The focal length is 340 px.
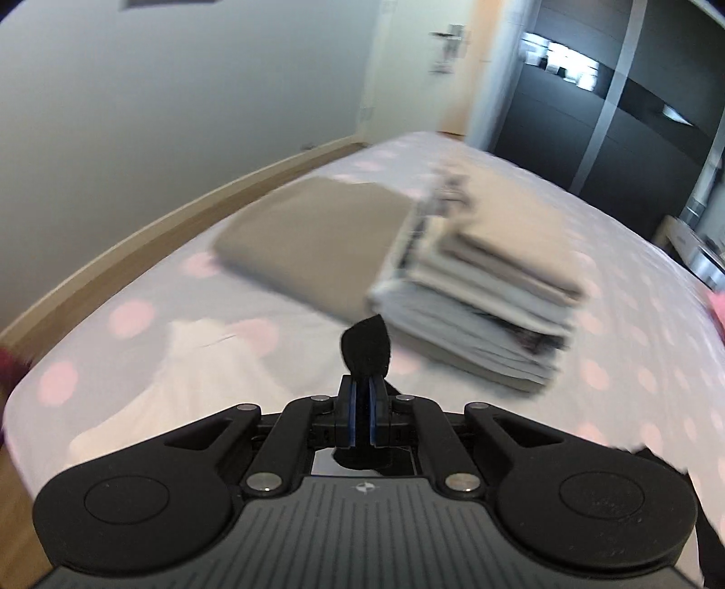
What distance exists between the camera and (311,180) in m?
0.552

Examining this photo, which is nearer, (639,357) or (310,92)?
(639,357)

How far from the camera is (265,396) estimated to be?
10.85 inches

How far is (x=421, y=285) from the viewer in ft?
1.236

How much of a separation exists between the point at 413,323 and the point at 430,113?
193.9 cm

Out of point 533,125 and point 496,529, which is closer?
point 496,529

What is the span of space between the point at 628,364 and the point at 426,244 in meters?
0.529

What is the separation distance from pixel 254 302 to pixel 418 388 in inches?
9.60

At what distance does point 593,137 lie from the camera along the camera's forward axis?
1.671 m

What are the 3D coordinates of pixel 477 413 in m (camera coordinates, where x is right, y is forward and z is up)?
(0.032, 0.090, -0.031)

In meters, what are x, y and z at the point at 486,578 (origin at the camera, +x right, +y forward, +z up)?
(0.018, 0.036, -0.041)

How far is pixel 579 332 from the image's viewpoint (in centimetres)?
55.2

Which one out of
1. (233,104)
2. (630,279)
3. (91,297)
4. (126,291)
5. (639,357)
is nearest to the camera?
(126,291)

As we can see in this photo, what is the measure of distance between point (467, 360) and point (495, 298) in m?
0.112

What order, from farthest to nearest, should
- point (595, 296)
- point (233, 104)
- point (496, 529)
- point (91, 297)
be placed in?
point (233, 104) → point (91, 297) → point (595, 296) → point (496, 529)

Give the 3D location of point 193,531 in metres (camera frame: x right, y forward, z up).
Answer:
(-0.029, 0.043, -0.039)

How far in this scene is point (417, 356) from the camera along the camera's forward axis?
0.435 meters

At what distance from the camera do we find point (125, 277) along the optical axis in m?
1.132

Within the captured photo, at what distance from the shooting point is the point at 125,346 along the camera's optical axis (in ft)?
1.120

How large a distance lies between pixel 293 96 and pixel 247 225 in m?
1.453

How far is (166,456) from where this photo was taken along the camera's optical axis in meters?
0.061

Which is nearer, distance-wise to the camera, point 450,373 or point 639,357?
point 450,373

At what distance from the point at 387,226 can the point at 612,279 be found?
2.285 feet
